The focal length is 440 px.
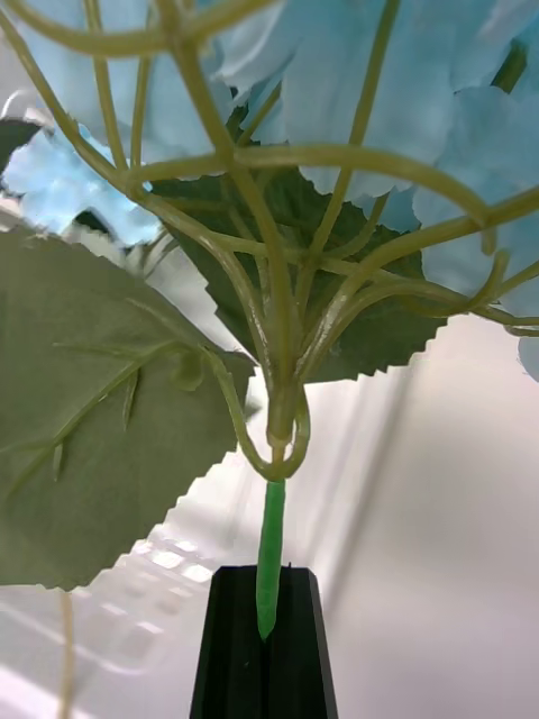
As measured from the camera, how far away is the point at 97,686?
0.208 meters

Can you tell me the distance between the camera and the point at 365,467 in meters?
0.293

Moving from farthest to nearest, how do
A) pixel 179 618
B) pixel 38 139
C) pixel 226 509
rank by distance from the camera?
pixel 226 509 > pixel 179 618 > pixel 38 139

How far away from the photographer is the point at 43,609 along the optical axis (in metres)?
0.242

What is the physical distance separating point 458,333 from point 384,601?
18.2cm

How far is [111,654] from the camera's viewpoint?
228 mm

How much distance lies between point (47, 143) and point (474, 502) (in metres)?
0.315

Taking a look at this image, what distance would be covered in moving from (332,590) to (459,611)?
0.262 feet

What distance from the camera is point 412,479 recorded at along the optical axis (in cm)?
28.7

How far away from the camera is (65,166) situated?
20.9 centimetres

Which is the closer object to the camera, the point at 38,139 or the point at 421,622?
the point at 38,139

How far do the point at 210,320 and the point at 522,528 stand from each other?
0.796 feet

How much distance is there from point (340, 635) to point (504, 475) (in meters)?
0.150

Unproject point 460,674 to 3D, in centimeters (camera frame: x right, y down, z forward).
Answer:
(12.1, 19.7, 27.2)

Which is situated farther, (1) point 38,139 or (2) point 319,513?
(2) point 319,513

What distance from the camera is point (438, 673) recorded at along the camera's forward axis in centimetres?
27.5

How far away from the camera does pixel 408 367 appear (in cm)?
29.3

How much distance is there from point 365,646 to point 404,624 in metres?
0.030

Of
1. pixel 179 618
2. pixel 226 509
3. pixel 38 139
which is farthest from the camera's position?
pixel 226 509

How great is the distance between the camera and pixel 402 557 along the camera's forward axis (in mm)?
285

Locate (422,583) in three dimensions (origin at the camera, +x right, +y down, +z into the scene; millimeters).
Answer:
(100, 144, 281)

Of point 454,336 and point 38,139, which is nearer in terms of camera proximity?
point 38,139

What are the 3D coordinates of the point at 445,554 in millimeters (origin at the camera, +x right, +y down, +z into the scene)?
(114, 125, 279)
